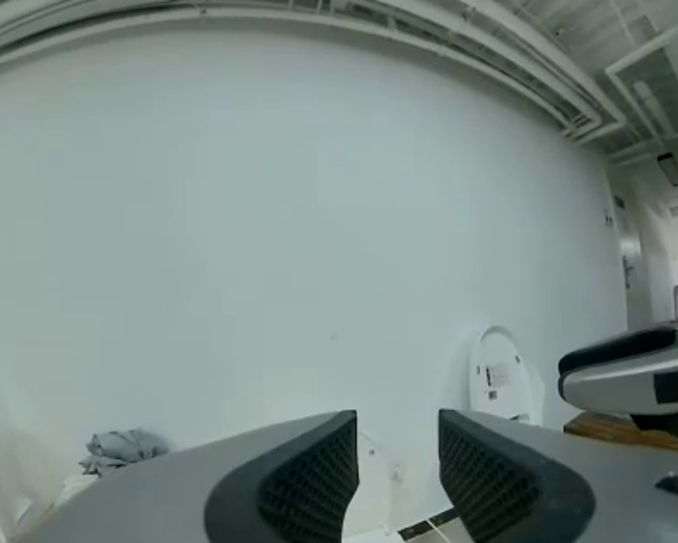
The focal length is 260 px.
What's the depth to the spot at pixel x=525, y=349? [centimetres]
101.7 centimetres.

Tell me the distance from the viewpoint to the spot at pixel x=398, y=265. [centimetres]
Depth: 104.5 centimetres.

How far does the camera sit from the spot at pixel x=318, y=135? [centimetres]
105.8 centimetres.

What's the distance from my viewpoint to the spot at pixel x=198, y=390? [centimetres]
Roughly 81.4 centimetres.

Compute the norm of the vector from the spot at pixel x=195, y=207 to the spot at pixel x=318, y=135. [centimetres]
Estimated: 56.6 centimetres.

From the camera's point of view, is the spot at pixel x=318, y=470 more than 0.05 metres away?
yes

